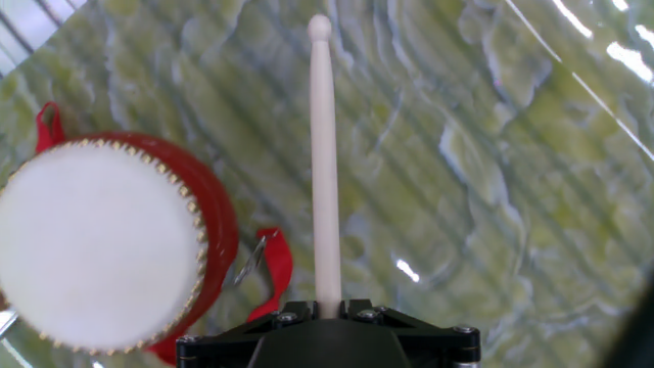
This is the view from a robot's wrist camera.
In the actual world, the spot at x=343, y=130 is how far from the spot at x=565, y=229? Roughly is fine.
About 23 centimeters.

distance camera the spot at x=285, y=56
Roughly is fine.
It's 44 centimeters away.

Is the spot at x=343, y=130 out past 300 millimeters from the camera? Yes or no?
yes

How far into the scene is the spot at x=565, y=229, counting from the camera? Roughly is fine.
About 44 centimeters.

